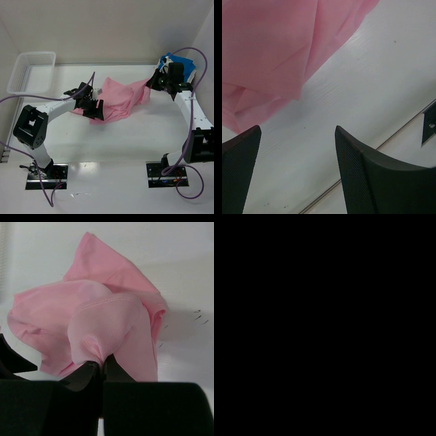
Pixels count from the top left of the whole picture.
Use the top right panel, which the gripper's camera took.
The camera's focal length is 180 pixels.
Along the tool axis, the pink t-shirt seen at (241, 53) sits beyond the tool tip by 2.2 in.
The sideways correction needed to align the end effector with the pink t-shirt seen at (241, 53) is 2.0 in to the left.
